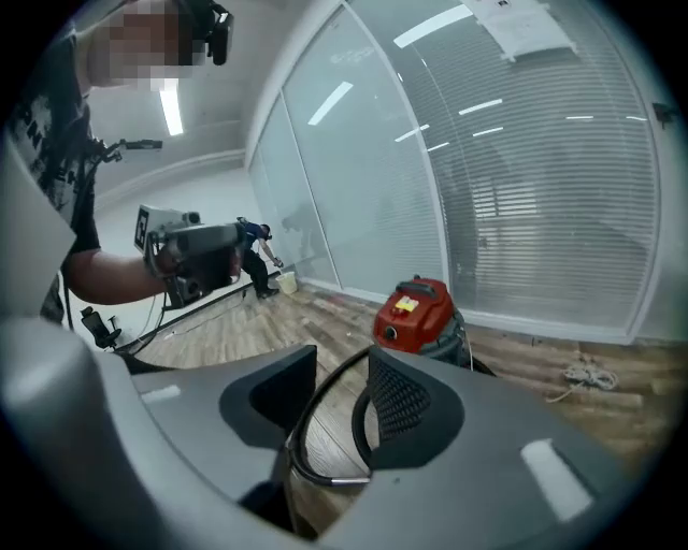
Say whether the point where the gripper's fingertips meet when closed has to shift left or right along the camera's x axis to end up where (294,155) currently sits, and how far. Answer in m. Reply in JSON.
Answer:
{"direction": "left", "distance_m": 0.508}

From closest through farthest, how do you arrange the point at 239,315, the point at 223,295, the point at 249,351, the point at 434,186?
the point at 434,186
the point at 249,351
the point at 239,315
the point at 223,295

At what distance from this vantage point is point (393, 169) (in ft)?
2.610

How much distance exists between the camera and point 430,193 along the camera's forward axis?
715 millimetres

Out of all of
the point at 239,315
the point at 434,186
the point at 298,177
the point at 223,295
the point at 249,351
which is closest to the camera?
the point at 434,186

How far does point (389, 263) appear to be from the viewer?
1113 millimetres

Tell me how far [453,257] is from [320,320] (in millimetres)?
1089

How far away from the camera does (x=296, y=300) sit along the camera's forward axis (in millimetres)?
1896

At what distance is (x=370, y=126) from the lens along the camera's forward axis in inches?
29.76

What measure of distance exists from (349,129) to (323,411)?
62.01 inches

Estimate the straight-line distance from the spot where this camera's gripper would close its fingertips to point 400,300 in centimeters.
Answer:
46.5

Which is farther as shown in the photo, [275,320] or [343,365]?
[275,320]

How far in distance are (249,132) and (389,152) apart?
8.915 feet

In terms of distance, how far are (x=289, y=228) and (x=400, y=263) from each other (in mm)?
1645

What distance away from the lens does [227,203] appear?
2667 millimetres

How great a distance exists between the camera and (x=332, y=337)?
1092mm

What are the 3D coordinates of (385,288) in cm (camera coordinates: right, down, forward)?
(31.9, 14.5, 124.5)

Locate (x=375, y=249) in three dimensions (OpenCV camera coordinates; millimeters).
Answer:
(225, -148, 1159)

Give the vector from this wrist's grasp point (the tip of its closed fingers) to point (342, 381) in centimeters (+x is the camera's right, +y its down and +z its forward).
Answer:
(-0.5, 50.8, 60.8)

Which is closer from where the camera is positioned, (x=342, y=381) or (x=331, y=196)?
(x=342, y=381)

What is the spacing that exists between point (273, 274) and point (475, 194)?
3.519m

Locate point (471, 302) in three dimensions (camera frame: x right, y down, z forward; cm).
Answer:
(69.9, 17.9, 75.2)

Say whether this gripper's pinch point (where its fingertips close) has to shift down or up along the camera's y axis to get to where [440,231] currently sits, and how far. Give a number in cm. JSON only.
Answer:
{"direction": "up", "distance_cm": 25.3}

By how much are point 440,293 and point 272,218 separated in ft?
8.922

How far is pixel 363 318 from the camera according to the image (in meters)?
1.200

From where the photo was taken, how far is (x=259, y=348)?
118.4 centimetres

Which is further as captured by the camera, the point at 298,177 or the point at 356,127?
the point at 298,177
